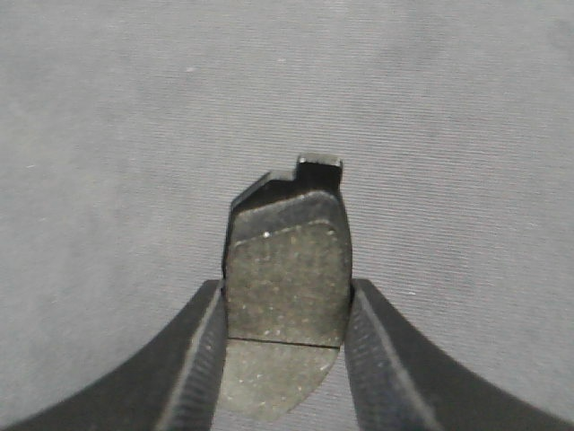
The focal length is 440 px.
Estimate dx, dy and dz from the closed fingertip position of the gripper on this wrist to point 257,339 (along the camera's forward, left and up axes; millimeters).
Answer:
(4, 8, -9)

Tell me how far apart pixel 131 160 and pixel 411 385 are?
30.3 centimetres

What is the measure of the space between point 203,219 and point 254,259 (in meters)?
0.210

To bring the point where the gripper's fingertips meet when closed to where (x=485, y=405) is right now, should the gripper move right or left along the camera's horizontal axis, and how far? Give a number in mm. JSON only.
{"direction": "right", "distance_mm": 28}

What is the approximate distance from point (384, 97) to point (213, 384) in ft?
0.882

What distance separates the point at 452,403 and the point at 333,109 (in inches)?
10.99

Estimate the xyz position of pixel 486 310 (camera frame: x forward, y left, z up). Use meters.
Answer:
(0.283, -0.127, -0.070)

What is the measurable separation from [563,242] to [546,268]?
21mm

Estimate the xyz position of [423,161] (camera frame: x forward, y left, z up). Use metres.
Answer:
(0.310, -0.096, 0.027)

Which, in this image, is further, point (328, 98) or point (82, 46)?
point (82, 46)

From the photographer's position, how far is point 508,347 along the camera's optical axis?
0.277 meters

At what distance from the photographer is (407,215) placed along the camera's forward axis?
30.3cm

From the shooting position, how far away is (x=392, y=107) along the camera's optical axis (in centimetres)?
32.2

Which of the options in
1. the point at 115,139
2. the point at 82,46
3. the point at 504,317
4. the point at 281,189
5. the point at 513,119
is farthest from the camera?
the point at 82,46

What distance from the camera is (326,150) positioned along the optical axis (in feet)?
1.049

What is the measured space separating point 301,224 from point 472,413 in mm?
61

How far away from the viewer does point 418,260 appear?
0.295 m

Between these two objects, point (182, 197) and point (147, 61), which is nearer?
point (182, 197)

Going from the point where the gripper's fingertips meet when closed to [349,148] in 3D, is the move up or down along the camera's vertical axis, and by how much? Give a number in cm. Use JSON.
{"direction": "up", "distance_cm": 6.7}

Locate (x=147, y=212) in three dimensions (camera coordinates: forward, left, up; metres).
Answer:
(0.324, 0.101, -0.009)

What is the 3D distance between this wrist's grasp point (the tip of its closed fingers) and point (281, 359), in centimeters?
1.8

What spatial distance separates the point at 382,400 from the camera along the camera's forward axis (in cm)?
8.5

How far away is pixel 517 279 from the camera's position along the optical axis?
0.285 meters

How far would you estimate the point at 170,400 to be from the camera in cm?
6.5

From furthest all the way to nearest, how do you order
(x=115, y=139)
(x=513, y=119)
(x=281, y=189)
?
(x=115, y=139)
(x=513, y=119)
(x=281, y=189)

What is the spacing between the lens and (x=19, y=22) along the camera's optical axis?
37.3cm

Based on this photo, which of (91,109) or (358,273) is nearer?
(358,273)
